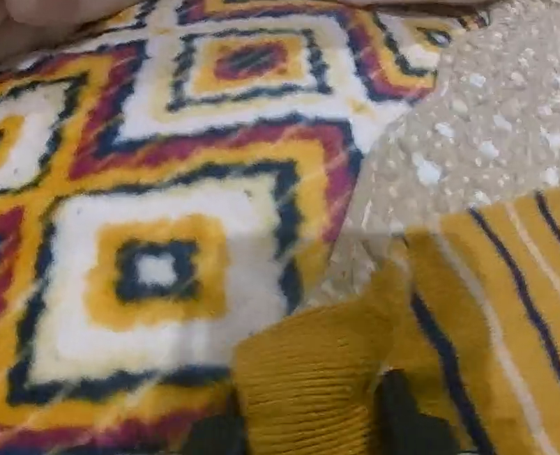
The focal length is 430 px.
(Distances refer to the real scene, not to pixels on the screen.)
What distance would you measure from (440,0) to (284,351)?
0.972ft

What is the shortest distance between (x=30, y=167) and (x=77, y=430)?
115 mm

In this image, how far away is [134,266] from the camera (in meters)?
0.144

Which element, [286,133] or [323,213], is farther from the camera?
[286,133]

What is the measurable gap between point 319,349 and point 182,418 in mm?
47

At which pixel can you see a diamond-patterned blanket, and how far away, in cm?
(83, 194), 16.0 cm

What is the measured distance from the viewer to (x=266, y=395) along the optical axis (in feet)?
0.341

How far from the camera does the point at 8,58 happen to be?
0.694ft

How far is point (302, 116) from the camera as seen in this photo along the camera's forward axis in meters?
0.196

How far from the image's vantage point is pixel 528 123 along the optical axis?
220mm

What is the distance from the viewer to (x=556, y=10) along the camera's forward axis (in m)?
0.416

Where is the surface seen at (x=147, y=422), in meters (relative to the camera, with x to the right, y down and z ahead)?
(-0.041, 0.057, 0.114)

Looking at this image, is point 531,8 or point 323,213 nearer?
point 323,213

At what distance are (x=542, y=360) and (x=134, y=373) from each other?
139mm

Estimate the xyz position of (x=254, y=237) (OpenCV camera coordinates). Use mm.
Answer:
(-9, 4, 155)

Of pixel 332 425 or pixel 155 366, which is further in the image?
pixel 155 366

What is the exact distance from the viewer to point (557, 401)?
4.64 inches

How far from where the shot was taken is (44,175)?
164mm
